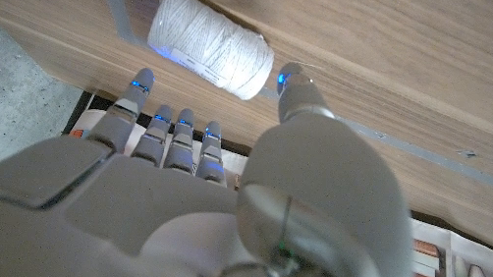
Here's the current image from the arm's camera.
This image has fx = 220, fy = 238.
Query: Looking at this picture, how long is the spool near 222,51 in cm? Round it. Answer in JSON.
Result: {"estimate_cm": 10}
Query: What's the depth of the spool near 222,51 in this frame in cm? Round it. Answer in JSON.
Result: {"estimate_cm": 17}
